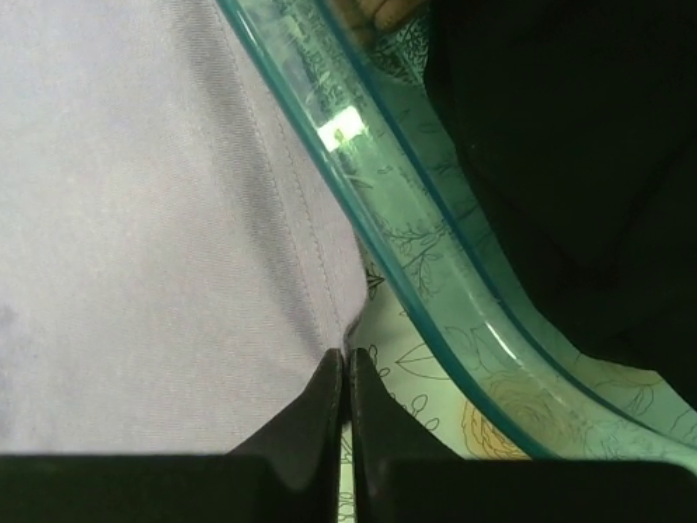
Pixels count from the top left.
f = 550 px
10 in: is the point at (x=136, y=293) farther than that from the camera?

no

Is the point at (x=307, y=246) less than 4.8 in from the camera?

no

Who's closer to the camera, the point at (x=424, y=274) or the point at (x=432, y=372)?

I'd say the point at (x=424, y=274).

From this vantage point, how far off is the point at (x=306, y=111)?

The point at (x=306, y=111) sits about 3.4 in away.

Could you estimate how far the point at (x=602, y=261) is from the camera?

I'd say 3.9 in.

